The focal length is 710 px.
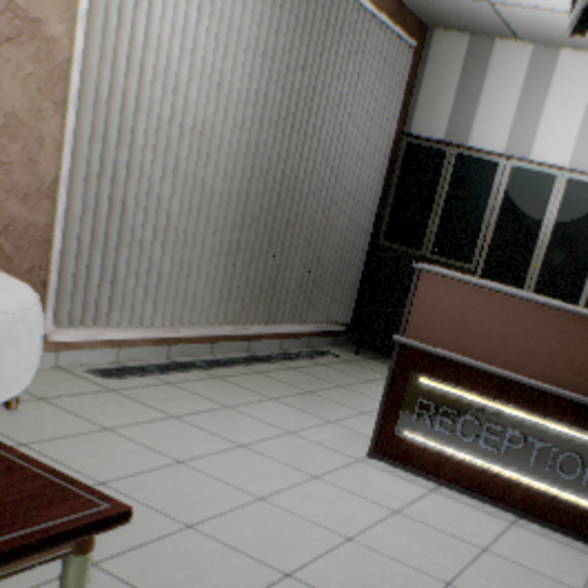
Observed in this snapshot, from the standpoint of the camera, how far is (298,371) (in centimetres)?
616

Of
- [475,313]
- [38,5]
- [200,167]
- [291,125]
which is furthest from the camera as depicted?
[291,125]

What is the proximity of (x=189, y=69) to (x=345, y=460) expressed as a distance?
108 inches

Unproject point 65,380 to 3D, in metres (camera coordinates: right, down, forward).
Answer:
(-1.36, 0.57, 4.56)

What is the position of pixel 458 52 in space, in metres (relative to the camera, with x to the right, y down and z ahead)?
(1.70, -2.33, 7.60)

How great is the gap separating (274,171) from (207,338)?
1417 mm

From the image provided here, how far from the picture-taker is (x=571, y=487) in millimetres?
3554

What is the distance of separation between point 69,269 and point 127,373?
0.77 m

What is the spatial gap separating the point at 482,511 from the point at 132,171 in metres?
3.00

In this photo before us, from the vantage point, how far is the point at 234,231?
5814 mm

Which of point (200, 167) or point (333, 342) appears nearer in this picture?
point (200, 167)

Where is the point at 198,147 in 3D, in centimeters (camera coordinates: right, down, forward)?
(-59, -91, 525)

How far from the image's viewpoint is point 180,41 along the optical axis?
4.94 m

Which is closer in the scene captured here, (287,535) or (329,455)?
(287,535)

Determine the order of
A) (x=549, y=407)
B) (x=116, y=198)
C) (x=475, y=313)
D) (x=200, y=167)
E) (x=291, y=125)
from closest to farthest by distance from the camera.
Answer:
(x=549, y=407), (x=475, y=313), (x=116, y=198), (x=200, y=167), (x=291, y=125)

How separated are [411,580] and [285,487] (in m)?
0.95

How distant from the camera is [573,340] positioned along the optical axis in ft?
11.8

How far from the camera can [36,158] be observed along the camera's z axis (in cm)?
446

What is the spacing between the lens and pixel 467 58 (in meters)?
7.55

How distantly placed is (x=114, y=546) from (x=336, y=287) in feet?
15.9

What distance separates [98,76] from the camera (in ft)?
15.0

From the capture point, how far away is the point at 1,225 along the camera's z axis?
14.3 ft

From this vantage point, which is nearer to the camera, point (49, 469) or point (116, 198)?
point (49, 469)
